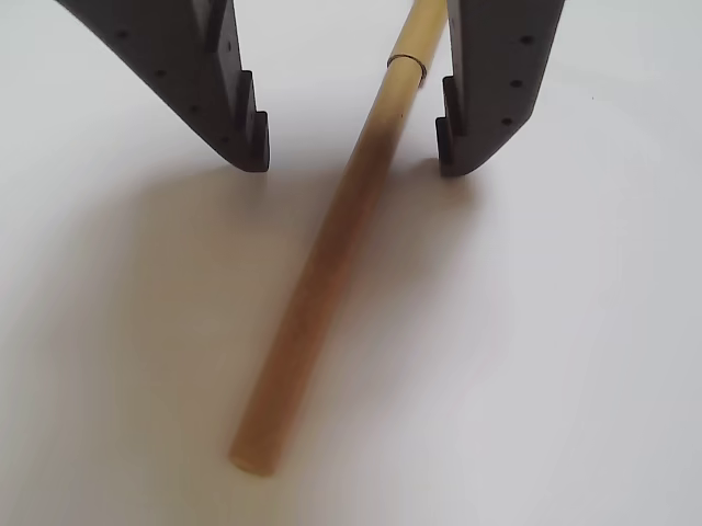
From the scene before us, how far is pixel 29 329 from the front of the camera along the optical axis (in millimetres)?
84

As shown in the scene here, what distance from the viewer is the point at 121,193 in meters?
0.096

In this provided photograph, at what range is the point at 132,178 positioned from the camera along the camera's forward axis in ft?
0.320

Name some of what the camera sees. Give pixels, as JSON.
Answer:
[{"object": "pen", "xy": [330, 264]}]

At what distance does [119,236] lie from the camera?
0.302 feet
